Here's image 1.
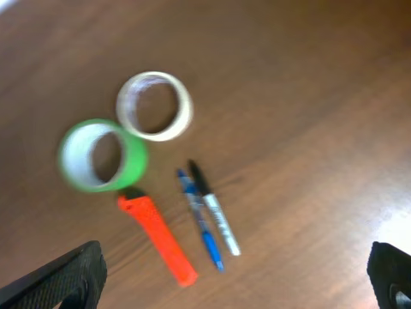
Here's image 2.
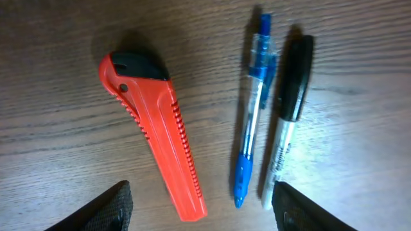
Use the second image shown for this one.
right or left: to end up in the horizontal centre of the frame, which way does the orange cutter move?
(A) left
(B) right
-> B
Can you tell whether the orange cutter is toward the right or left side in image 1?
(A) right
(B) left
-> B
